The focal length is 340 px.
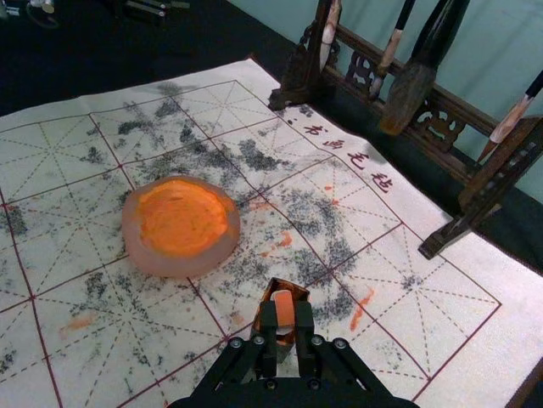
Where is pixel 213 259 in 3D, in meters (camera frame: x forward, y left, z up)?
(0.258, 0.043, -0.043)

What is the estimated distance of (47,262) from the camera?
25.0 centimetres

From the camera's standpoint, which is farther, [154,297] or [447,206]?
[447,206]

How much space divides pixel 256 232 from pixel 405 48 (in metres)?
0.324

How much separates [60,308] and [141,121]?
0.738ft

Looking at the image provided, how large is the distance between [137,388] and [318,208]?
7.80 inches

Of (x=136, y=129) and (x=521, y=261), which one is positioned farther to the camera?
(x=136, y=129)

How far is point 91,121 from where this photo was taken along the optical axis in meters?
0.366

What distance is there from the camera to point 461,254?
29.7 centimetres

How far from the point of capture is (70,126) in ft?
1.168

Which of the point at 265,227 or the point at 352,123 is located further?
the point at 352,123

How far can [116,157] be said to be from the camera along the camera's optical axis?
0.333 metres

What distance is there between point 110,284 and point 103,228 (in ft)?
0.179

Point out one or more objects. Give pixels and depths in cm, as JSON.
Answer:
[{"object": "orange-ended block", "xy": [284, 310], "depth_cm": 15.5}]

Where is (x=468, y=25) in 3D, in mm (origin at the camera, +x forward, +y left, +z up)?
(358, -215, 192)

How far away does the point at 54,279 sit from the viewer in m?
0.243

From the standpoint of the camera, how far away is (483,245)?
0.305 m

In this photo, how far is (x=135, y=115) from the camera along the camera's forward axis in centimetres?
38.5
